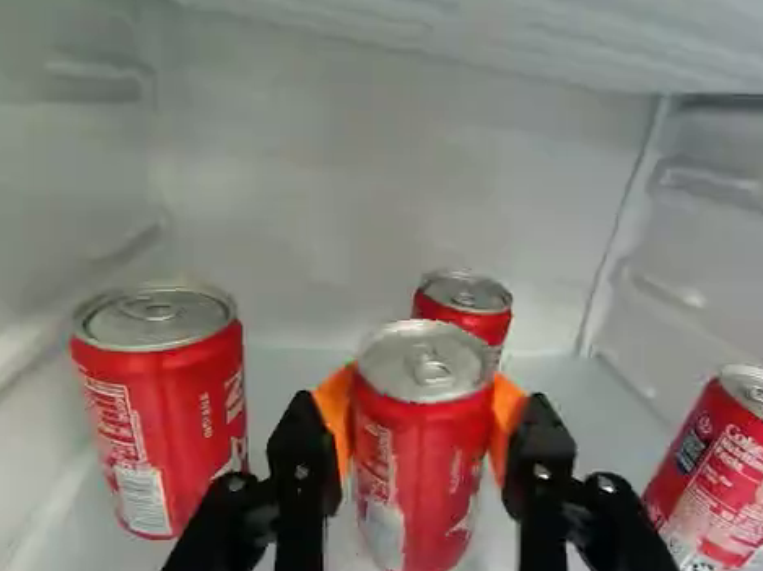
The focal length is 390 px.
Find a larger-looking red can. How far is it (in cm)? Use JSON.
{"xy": [160, 415], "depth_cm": 14.3}
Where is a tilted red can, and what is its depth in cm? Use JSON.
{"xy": [752, 474], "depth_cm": 15.6}
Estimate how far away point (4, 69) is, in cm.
13.7
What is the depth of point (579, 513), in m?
0.12
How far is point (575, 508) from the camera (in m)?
0.12
